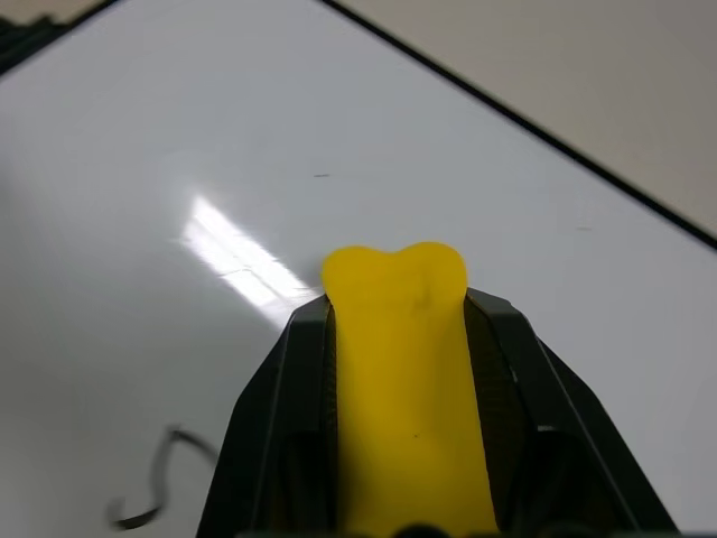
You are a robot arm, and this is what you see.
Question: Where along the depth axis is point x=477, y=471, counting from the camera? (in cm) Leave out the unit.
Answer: 7.8

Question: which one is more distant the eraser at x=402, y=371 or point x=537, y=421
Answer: eraser at x=402, y=371

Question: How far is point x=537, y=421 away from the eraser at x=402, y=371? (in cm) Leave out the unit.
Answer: 3.1

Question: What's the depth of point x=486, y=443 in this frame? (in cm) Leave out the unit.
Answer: 7.7

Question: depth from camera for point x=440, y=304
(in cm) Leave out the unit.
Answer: 9.5

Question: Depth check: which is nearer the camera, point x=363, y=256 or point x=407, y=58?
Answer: point x=363, y=256

